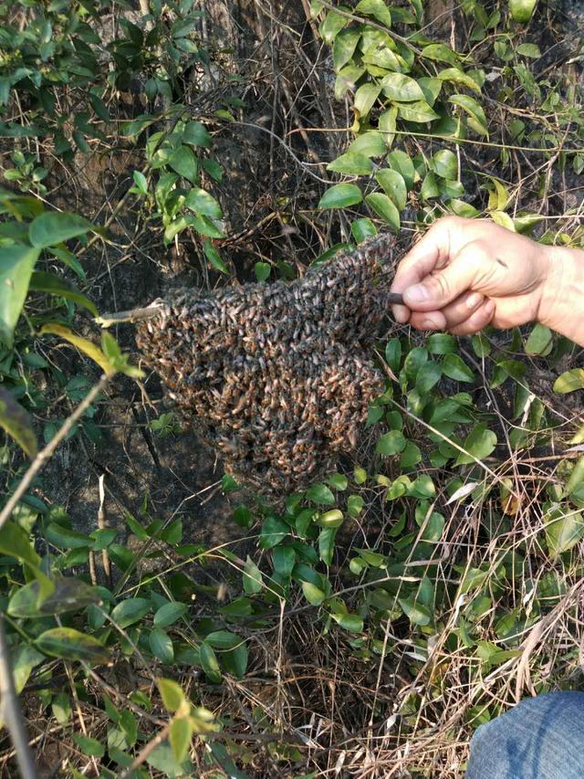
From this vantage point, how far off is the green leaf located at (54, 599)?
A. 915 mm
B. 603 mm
B
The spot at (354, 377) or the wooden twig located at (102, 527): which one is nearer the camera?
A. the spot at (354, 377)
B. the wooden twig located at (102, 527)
A
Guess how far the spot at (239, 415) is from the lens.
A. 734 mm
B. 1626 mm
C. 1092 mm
A
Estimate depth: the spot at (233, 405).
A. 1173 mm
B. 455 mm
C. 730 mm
C
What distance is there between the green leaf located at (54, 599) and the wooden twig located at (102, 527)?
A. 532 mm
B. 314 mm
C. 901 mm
B
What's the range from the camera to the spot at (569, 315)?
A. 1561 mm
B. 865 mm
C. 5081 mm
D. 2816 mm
B
